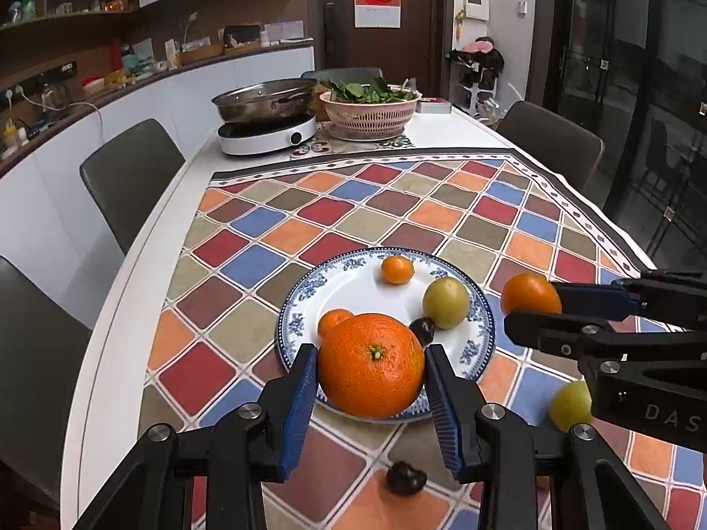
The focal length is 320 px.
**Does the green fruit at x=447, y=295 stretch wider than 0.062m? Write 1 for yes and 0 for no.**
0

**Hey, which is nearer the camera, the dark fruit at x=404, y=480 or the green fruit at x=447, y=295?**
the dark fruit

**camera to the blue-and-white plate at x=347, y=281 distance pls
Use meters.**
roughly 0.360m

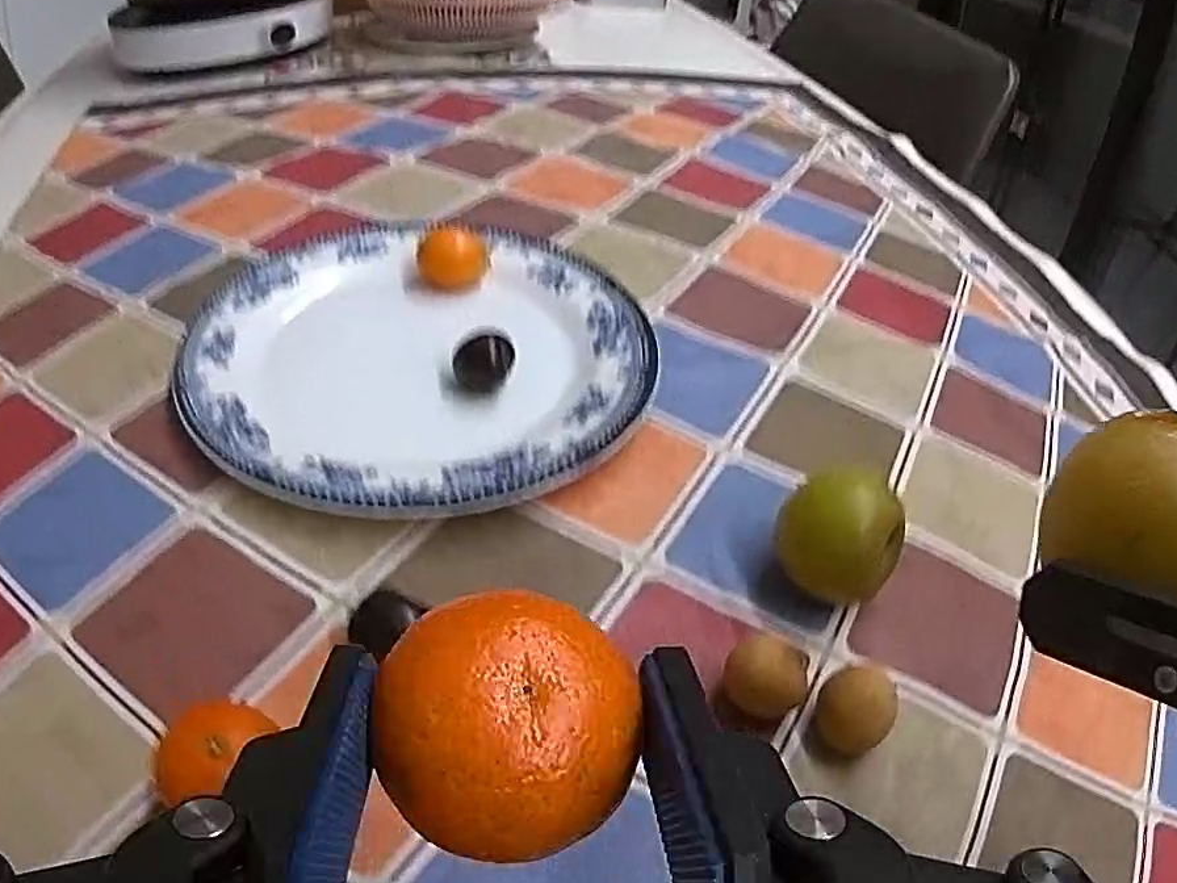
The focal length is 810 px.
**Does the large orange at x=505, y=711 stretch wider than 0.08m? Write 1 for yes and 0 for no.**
0

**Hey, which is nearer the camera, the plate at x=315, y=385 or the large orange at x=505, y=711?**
the large orange

